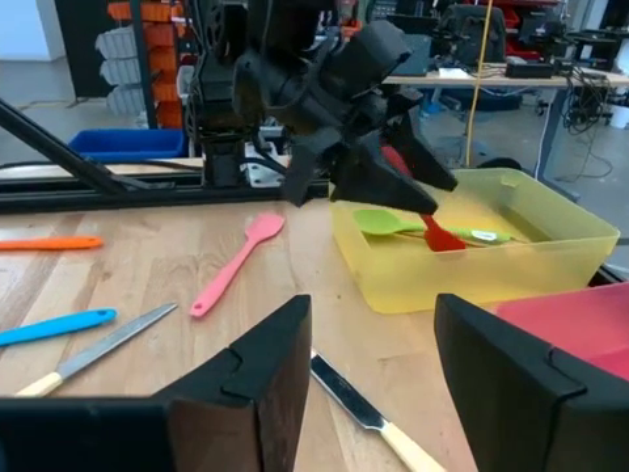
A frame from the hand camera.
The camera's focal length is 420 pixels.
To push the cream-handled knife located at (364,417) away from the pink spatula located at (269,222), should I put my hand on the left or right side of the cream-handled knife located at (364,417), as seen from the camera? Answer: Left.
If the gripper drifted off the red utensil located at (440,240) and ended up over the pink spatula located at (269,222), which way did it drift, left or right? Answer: Left.
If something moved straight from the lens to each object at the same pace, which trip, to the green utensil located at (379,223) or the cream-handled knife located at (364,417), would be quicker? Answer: The cream-handled knife.
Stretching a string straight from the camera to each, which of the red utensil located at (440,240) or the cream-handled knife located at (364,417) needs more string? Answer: The red utensil.
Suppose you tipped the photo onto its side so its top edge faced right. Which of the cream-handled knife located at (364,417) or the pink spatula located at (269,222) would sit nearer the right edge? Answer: The pink spatula.
